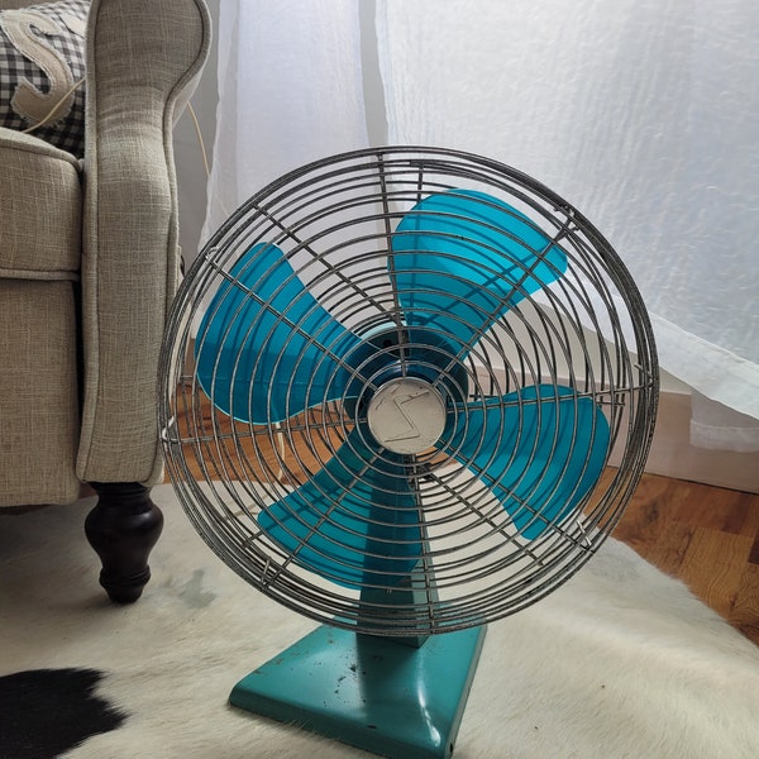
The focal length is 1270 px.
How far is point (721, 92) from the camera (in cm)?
121.5
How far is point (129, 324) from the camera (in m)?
1.110
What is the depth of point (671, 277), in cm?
130.9
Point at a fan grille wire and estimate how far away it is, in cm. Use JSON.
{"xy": [490, 368], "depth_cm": 90.1}
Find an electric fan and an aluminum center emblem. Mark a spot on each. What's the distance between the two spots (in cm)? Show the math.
Electric fan: at (402, 421), depth: about 89.0 cm
Aluminum center emblem: at (406, 415), depth: about 88.9 cm
Offset in the image plane: about 0.5 cm
Depth offset = 89.0 - 88.9 = 0.1 cm
Straight-line distance = sqrt(offset in the image plane^2 + depth offset^2) = sqrt(0.5^2 + 0.1^2) = 0.5 cm
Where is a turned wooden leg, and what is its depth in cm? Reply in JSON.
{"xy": [123, 536], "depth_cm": 116.7}
